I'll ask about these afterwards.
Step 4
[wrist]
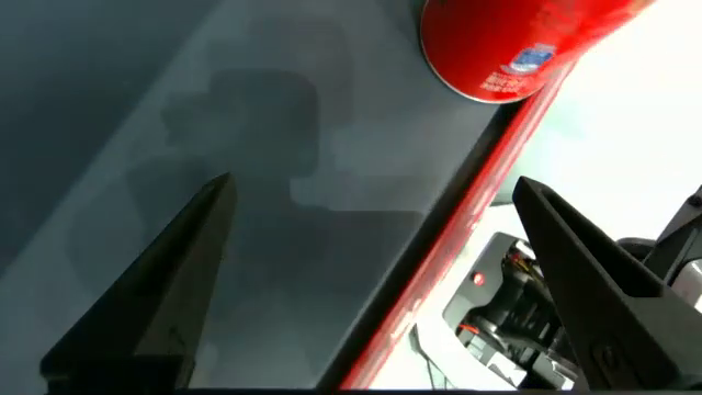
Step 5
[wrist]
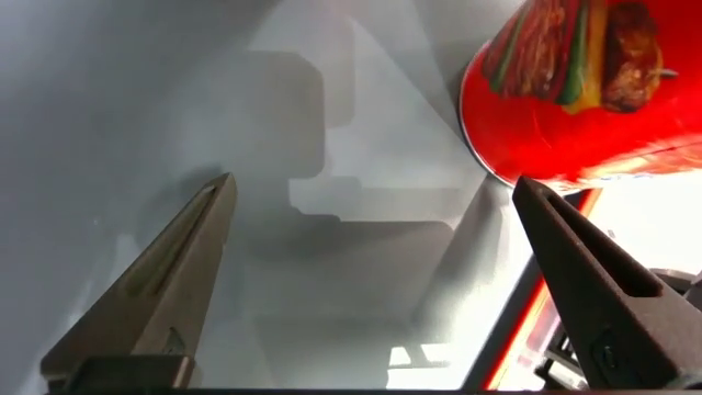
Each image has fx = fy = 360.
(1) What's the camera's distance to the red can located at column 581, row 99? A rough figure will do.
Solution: About 87 mm.
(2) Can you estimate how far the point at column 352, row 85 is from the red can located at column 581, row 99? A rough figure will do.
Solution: About 80 mm.
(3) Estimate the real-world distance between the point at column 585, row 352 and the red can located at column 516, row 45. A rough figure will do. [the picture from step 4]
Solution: About 99 mm.
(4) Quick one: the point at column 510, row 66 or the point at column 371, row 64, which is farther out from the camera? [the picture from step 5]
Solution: The point at column 371, row 64.
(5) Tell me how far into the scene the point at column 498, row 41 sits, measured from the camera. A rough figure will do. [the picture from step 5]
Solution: About 118 mm.
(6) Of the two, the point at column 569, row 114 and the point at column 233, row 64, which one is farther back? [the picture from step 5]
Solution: The point at column 233, row 64.
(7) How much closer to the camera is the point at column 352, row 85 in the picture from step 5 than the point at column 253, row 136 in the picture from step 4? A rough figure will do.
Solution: 27 mm.
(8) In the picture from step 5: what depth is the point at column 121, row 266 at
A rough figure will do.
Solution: About 135 mm.
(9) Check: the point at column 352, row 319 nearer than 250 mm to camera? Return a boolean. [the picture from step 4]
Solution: True
